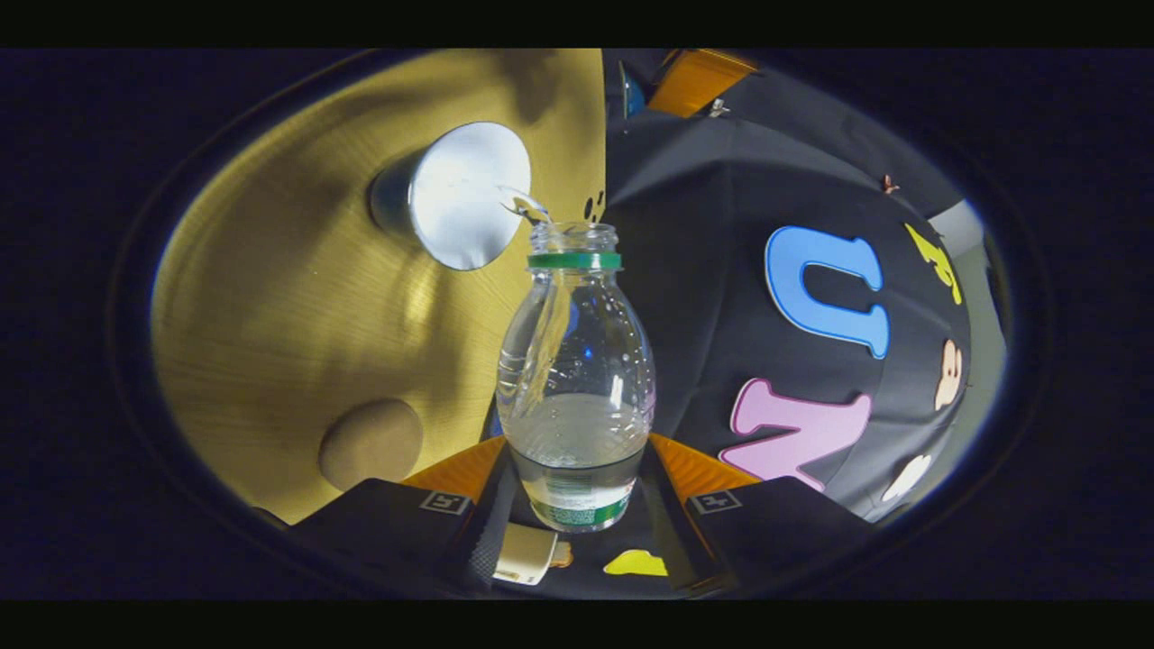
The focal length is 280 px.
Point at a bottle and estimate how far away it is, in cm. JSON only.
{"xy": [574, 366], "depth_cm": 9.6}
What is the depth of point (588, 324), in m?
0.10
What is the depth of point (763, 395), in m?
0.39
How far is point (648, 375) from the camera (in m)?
0.11
